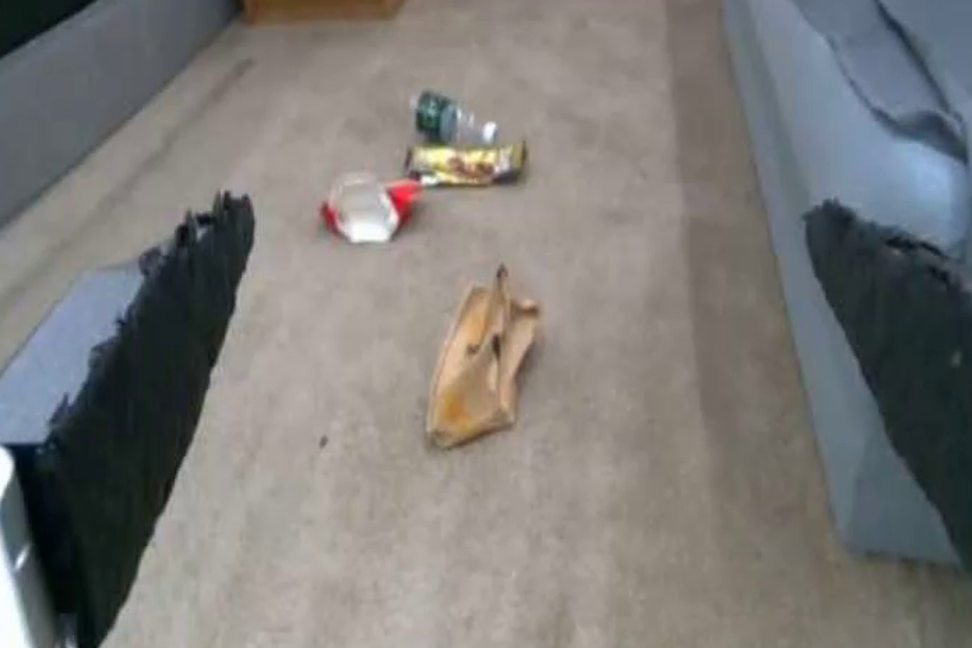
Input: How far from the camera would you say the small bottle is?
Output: 121.1 centimeters
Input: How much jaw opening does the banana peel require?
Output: 8.9 centimeters
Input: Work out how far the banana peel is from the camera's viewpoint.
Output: 73.7 centimeters
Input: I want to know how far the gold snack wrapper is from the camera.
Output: 114.8 centimeters
